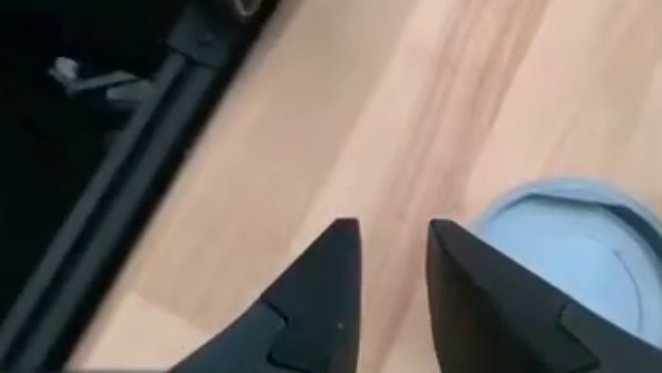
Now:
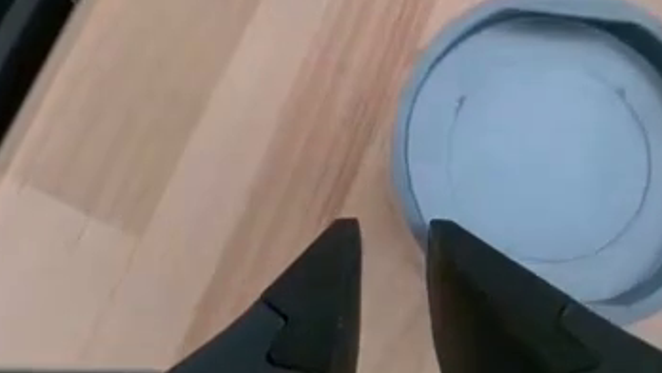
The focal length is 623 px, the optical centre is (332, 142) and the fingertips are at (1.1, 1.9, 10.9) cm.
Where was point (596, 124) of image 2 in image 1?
[599, 274]
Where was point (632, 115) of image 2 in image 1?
[625, 269]
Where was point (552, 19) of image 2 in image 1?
[565, 201]
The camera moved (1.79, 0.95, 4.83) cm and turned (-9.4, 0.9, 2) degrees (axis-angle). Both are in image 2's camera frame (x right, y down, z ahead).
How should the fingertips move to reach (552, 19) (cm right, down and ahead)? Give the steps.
Same point in image 1: (565, 201)
Lens distortion: small
Corrected for the turn = (565, 201) rotated by (9.4, -0.9, -2) degrees = (554, 91)
Shift in y = 91 − 19 = 72 px
Pixels from centre = 91 − 142 = -51 px
Depth = (focal length × move down − pixels from centre × move ahead) ÷ shift = (623 × 0.95 − (-51) × 4.83) ÷ 72 = (591.85 − (-246.33)) ÷ 72 = 838.18 ÷ 72 = 11.6 cm
Right of the camera = (x − centre x) × depth ÷ focal length = (552 − 332) × 11.6 ÷ 623 = 4.1 cm
Down from the camera = (y − centre y) × depth ÷ focal length = (19 − 142) × 11.6 ÷ 623 = -2.3 cm
From the fingertips = (right, down, depth) − fingertips = (4.1, -2.3, 11.6) − (1.1, 1.9, 10.9) = (3.0, -4.2, 0.7) cm
Would closing now pinch that exact spot? no
